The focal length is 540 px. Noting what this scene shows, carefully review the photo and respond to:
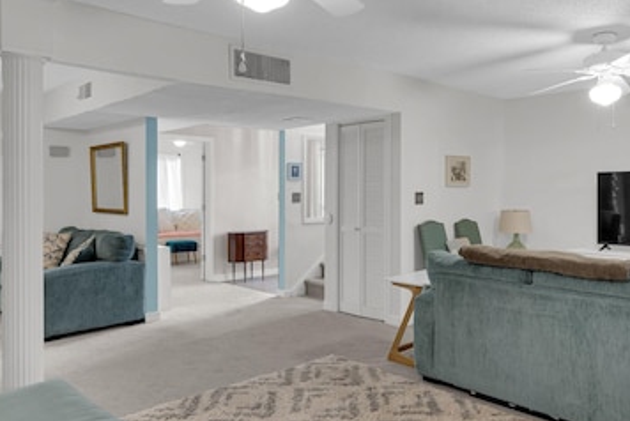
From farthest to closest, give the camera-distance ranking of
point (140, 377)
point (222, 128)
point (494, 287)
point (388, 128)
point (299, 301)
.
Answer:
point (222, 128), point (299, 301), point (388, 128), point (140, 377), point (494, 287)

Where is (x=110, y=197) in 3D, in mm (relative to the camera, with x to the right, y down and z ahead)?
(-2235, -156, 6245)

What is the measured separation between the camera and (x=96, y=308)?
208 inches

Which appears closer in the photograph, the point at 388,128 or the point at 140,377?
the point at 140,377

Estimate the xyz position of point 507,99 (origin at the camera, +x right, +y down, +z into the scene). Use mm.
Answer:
(2279, -1310, 6184)

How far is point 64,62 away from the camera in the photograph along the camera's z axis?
336 cm

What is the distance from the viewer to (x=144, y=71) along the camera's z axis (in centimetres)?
365

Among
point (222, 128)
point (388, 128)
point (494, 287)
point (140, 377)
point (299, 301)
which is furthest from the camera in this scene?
point (222, 128)

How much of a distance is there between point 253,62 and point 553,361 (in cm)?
287

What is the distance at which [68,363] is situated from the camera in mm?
4358

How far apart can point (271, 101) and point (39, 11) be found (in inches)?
75.3

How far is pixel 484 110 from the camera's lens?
19.8 feet

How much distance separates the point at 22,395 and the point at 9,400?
57mm

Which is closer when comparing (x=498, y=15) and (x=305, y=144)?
(x=498, y=15)

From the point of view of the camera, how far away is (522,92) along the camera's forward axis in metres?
5.75

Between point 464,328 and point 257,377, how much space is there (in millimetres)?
1489

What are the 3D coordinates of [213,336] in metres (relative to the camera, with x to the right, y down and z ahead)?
(-0.89, 1.13, 5.00)

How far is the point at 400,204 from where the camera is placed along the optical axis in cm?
519

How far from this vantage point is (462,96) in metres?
5.77

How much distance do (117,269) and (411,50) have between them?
3.44 meters

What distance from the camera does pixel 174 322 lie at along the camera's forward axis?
5.61m

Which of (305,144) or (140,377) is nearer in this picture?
(140,377)

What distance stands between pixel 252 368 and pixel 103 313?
6.55ft
